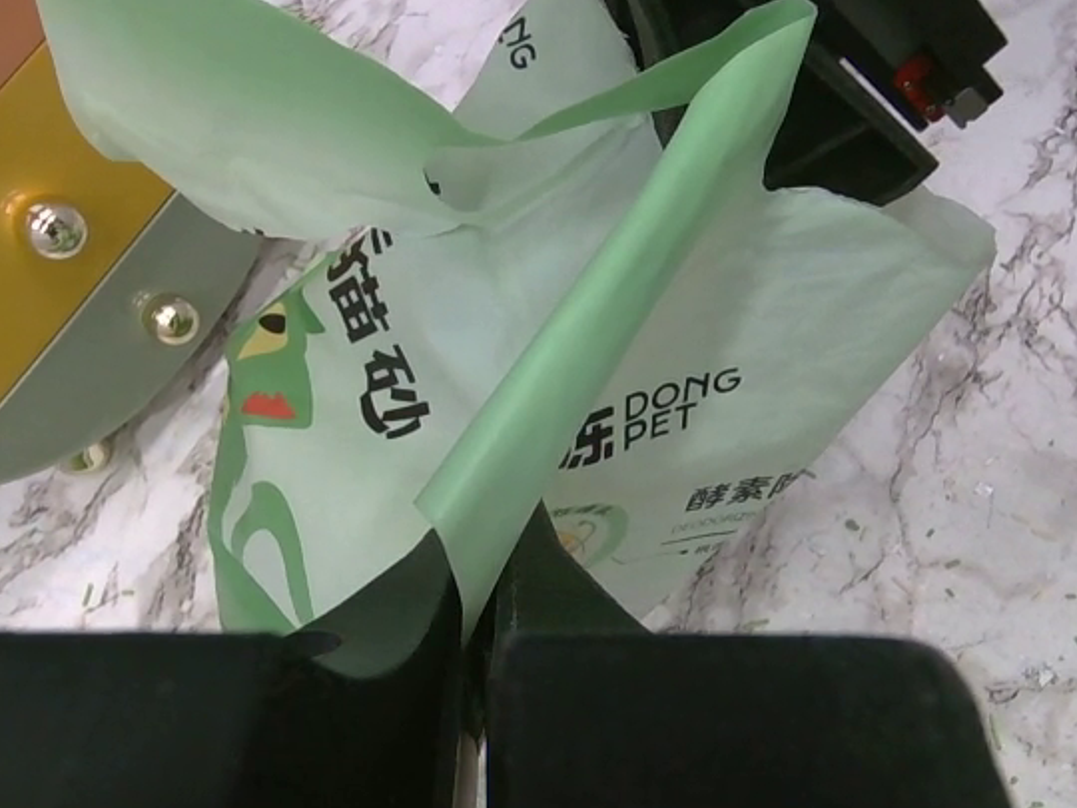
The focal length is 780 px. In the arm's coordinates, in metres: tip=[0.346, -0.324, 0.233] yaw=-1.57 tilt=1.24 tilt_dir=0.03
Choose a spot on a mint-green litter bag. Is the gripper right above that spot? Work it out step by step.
Mint-green litter bag: pixel (581, 316)
Where the gripper would land: (568, 610)
Error right in the picture ≈ 0.019 m
Error up in the picture ≈ 0.011 m
Picture right, in the arm's axes = (cos(yaw), sin(yaw)) = (cos(-1.57), sin(-1.57)) = (0.001, -1.000)
Picture up, in the arm's axes = (-sin(yaw), cos(yaw)) = (1.000, 0.001)
Move = error right * picture right + error up * picture up = 0.019 * (0.001, -1.000) + 0.011 * (1.000, 0.001) = (0.011, -0.019) m
Goal = tip + move = (0.346, -0.324) + (0.011, -0.019) = (0.357, -0.343) m
Length of the move = sqrt(0.011^2 + (-0.019)^2) = 0.022 m
Lined up (within 0.02 m)? 0.022 >= 0.02, so no
